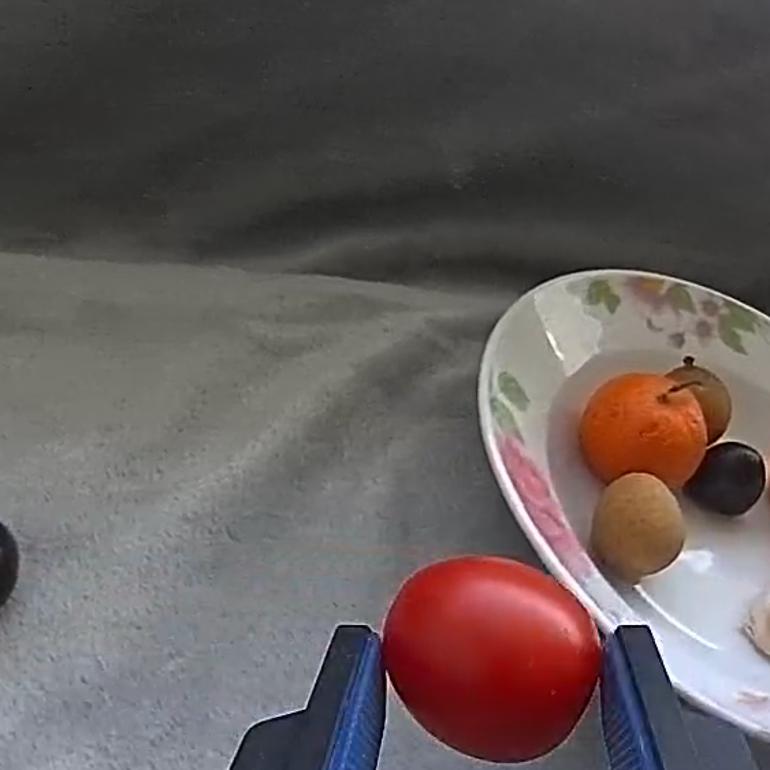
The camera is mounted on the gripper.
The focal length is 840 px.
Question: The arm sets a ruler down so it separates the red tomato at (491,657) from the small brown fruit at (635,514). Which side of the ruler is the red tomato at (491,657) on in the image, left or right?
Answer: Left.

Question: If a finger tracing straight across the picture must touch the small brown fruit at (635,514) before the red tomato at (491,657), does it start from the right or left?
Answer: Right.

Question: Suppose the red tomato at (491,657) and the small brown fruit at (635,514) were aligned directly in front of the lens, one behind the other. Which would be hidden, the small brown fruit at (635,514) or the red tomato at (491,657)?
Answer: The small brown fruit.

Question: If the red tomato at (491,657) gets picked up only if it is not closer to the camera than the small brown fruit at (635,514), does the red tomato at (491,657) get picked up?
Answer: No.

